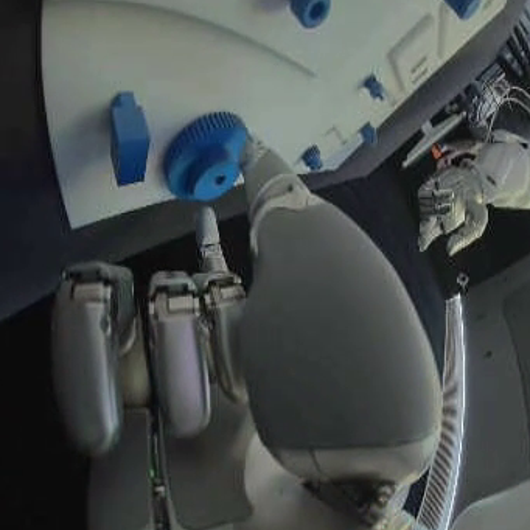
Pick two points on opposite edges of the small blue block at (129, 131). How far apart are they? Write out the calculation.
Actual span ~ 3.3 cm
Edges: (128, 92), (132, 183)
Apparent span = sqrt((132 - 128)**2 + (183 - 92)**2) = 91 px
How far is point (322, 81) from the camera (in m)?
0.14
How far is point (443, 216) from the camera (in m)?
0.25
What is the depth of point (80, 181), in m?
0.09
